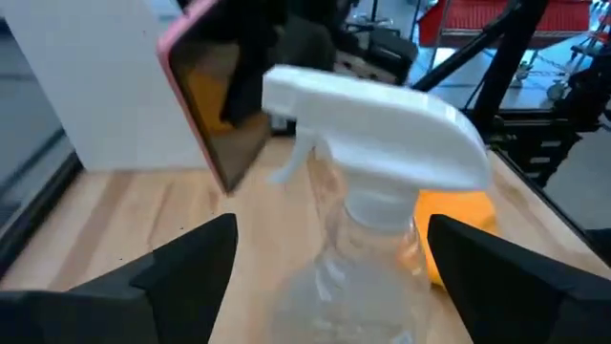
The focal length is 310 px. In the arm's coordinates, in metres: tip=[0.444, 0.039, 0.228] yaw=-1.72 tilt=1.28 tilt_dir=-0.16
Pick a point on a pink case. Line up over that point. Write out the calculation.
Pink case: at (196, 14)
Spot straight below the gripper: below the picture
Gap right in the picture ≈ -0.072 m
Gap up in the picture ≈ 0.108 m
Picture right, in the arm's axes = (cos(yaw), sin(yaw)) = (cos(-1.72), sin(-1.72)) = (-0.149, -0.989)
Picture up, in the arm's axes = (-sin(yaw), cos(yaw)) = (0.989, -0.149)
Move = gap right · picture right + gap up · picture up = -0.072 · (-0.149, -0.989) + 0.108 · (0.989, -0.149) = (0.118, 0.055) m
New position = tip + move = (0.444, 0.039) + (0.118, 0.055) = (0.562, 0.094) m
Distance to move = √(0.118² + 0.055²) = 0.130 m
Lined up to begin with (within 0.02 m)? 0.130 ≥ 0.02, so no
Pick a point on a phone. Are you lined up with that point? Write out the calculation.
Phone: at (215, 43)
Spot straight below the gripper: below the picture
Gap right in the picture ≈ -0.066 m
Gap up in the picture ≈ 0.114 m
Picture right, in the arm's axes = (cos(yaw), sin(yaw)) = (cos(-1.72), sin(-1.72)) = (-0.149, -0.989)
Picture up, in the arm's axes = (-sin(yaw), cos(yaw)) = (0.989, -0.149)
Move = gap right · picture right + gap up · picture up = -0.066 · (-0.149, -0.989) + 0.114 · (0.989, -0.149) = (0.123, 0.048) m
New position = tip + move = (0.444, 0.039) + (0.123, 0.048) = (0.567, 0.087) m
Distance to move = √(0.123² + 0.048²) = 0.132 m
Lined up (within 0.02 m)? 0.132 ≥ 0.02, so no
